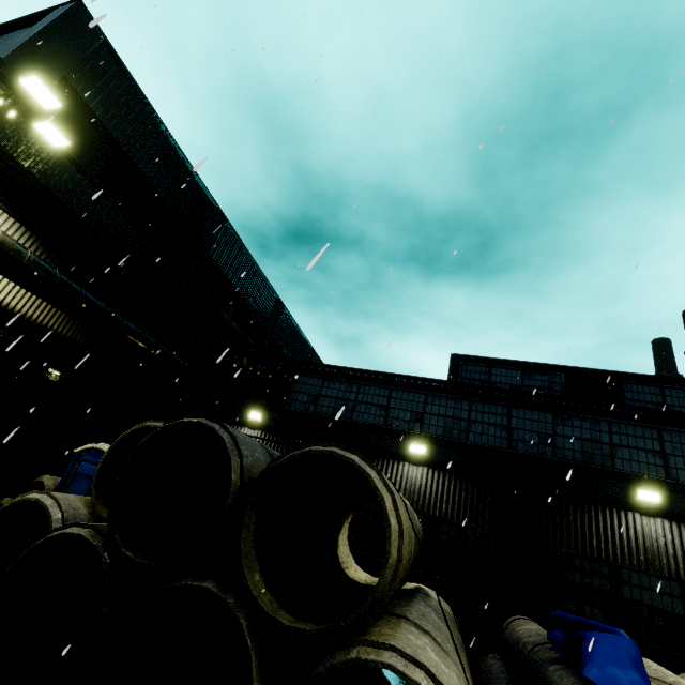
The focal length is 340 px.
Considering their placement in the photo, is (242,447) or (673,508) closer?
(242,447)

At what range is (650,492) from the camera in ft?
29.2

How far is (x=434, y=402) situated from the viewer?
1175cm

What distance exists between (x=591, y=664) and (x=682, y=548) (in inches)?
258

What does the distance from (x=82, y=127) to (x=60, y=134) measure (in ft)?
11.5

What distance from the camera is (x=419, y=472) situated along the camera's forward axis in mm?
10656

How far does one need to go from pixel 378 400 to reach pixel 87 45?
50.3 ft

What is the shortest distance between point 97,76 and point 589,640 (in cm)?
1922

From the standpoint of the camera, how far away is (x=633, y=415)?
32.8 ft

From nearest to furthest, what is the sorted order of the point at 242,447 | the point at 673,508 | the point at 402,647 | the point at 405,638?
the point at 402,647 < the point at 405,638 < the point at 242,447 < the point at 673,508

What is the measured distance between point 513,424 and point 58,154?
16.9m

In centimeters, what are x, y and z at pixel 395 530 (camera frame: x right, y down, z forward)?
(59, 208, 379)

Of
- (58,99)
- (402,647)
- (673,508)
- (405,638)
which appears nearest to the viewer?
(402,647)

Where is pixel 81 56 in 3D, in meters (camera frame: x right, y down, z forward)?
(-8.48, -9.31, 11.14)

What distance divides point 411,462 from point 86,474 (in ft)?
30.0

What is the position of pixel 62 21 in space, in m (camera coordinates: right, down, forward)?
(-8.63, -9.88, 10.55)

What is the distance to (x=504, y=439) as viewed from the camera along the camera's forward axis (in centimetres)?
1066

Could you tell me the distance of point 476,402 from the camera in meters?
11.4

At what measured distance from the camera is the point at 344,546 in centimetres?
821

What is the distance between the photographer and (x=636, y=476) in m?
9.27

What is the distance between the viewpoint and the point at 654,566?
27.3ft

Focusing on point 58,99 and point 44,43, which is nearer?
point 58,99
